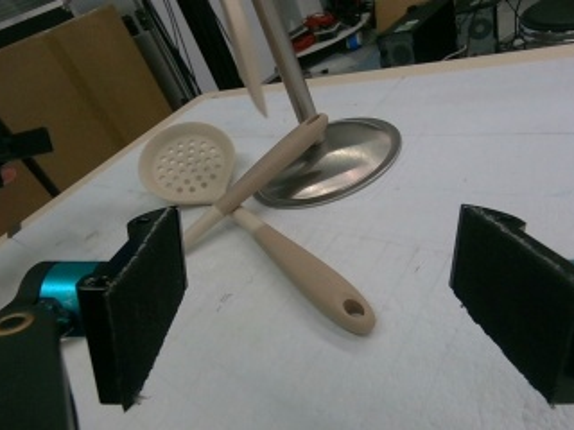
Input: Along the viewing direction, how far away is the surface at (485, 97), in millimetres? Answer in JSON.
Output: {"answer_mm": 354}
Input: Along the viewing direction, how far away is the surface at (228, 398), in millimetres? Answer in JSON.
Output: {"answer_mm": 204}
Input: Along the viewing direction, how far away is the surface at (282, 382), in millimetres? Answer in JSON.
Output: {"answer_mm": 200}
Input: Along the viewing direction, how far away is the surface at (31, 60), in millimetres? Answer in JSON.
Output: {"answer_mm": 1718}
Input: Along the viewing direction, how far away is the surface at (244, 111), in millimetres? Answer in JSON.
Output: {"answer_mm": 574}
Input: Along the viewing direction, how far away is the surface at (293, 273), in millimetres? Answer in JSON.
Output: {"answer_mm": 242}
